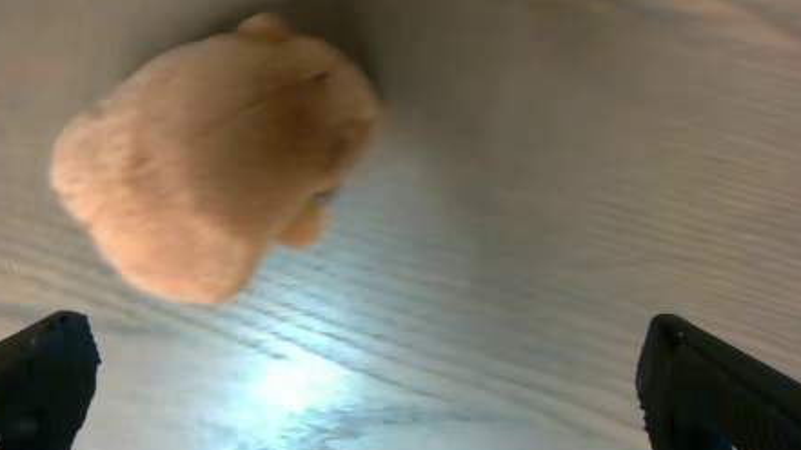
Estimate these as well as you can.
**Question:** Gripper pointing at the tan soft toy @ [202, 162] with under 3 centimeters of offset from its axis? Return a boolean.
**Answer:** false

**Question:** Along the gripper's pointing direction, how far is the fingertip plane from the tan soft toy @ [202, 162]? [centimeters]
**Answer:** 8.2

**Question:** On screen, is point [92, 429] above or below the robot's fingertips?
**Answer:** below

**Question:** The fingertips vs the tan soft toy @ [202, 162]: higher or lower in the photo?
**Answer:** lower

